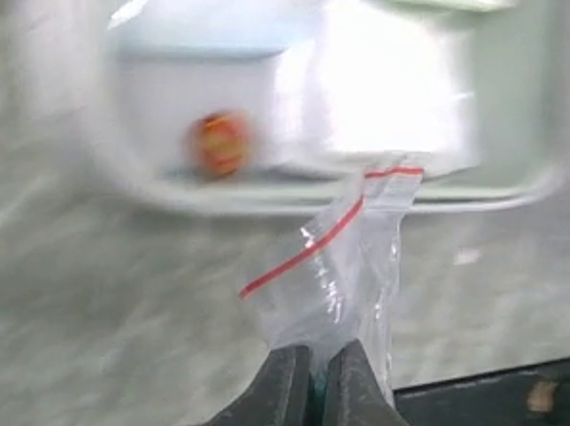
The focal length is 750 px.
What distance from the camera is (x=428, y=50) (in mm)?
366

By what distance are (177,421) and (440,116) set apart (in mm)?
192

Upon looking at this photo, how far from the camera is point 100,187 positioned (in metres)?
0.32

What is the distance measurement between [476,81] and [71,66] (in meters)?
0.22

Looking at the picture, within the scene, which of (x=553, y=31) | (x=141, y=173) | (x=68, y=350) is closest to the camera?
(x=141, y=173)

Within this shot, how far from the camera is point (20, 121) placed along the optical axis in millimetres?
298

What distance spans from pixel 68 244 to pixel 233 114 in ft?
0.28

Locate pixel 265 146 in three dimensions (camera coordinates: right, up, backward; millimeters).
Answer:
(-8, 29, -339)

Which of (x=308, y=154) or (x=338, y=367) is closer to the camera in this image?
(x=338, y=367)

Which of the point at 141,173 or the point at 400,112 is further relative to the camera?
the point at 400,112

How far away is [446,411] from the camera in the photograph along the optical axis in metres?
0.43

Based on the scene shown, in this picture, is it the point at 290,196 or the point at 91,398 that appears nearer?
the point at 290,196

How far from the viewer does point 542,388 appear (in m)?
0.47

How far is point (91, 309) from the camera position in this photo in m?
0.32

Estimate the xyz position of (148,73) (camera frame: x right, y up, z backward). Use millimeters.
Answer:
(-54, 55, -311)

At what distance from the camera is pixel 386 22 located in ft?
1.15

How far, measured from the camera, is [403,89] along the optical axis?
0.36m

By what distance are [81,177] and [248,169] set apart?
70mm

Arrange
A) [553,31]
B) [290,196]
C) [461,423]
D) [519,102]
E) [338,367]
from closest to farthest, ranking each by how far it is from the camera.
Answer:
1. [338,367]
2. [290,196]
3. [553,31]
4. [519,102]
5. [461,423]

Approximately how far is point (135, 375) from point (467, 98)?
211 millimetres

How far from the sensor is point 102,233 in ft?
1.04

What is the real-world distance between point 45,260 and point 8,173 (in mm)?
36

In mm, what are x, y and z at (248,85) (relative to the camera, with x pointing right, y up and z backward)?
(-15, 55, -333)
